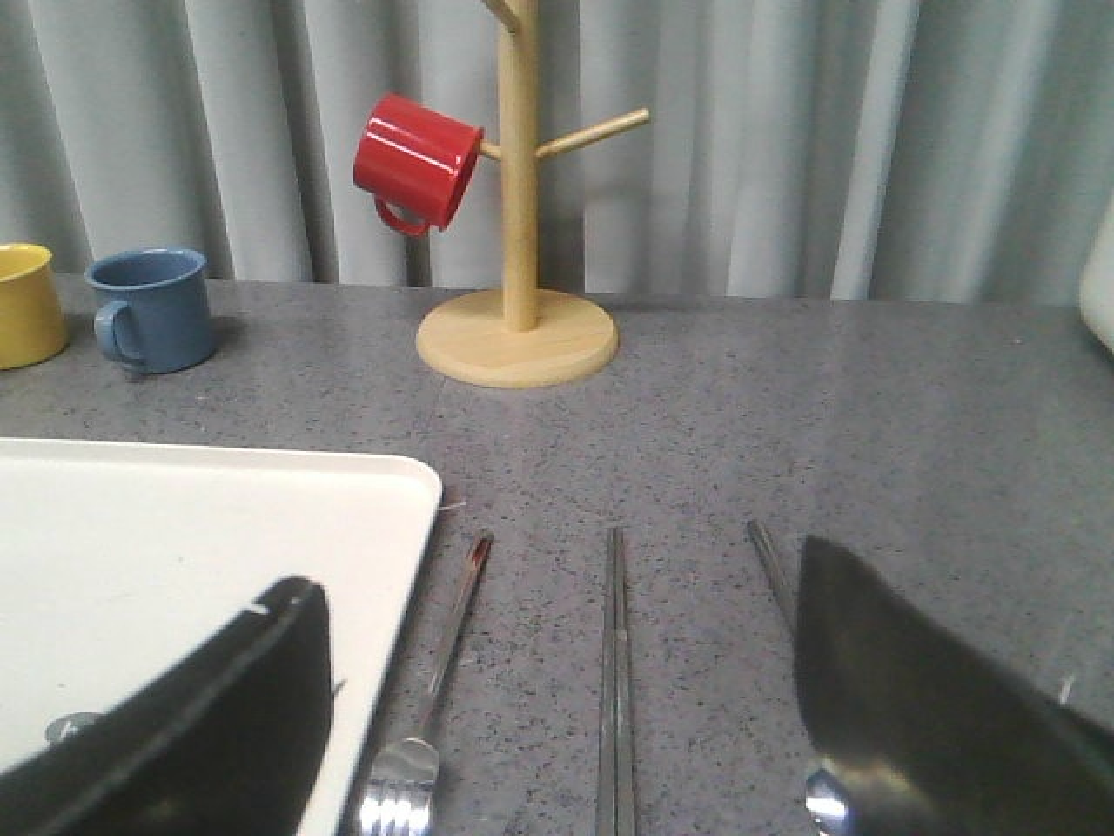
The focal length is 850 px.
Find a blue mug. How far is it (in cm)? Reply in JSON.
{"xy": [152, 323], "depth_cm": 56.5}
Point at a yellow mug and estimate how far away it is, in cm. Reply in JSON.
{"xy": [32, 326], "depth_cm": 59.0}
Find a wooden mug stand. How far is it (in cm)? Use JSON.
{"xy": [519, 335], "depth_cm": 61.7}
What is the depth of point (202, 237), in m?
0.75
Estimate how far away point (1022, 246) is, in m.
0.70
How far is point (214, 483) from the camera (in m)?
0.48
